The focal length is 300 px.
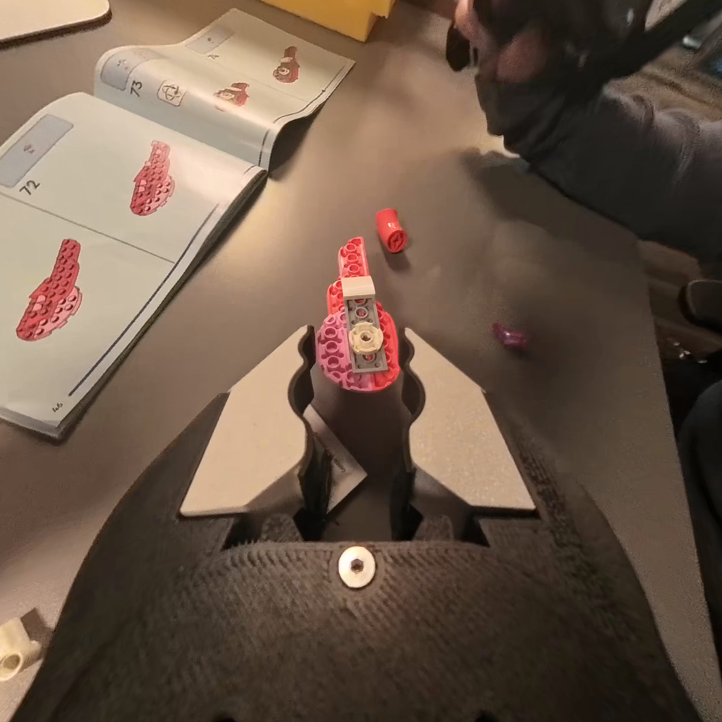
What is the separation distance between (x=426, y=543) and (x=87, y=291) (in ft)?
0.639

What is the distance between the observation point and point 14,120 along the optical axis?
0.190 metres

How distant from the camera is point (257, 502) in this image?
0.064 metres

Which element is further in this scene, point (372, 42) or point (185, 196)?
point (372, 42)

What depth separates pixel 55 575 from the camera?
11.3 centimetres

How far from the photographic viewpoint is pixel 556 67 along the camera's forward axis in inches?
7.71

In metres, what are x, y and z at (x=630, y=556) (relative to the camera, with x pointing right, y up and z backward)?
(0.142, -0.103, -0.160)

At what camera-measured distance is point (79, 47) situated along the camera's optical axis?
0.745 ft

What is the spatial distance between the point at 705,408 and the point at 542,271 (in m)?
0.233

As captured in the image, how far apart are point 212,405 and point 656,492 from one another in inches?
9.55

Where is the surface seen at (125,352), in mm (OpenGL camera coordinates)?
(-116, 4, -149)

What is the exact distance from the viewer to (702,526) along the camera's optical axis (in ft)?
0.832

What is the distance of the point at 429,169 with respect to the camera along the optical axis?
0.837ft

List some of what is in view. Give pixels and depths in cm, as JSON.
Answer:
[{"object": "open instruction booklet", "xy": [117, 214], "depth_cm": 17.2}, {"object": "yellow box", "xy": [332, 15], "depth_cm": 30.0}, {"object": "dark table", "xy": [234, 352], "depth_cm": 16.1}, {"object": "red round brick", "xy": [391, 235], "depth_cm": 19.6}, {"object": "flat brick assembly", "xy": [336, 352], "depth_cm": 14.3}]

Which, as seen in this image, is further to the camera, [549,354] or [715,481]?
[715,481]

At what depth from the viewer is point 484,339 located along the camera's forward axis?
197 mm

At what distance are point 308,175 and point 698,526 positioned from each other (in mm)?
427

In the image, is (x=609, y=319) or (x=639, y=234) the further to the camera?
(x=639, y=234)
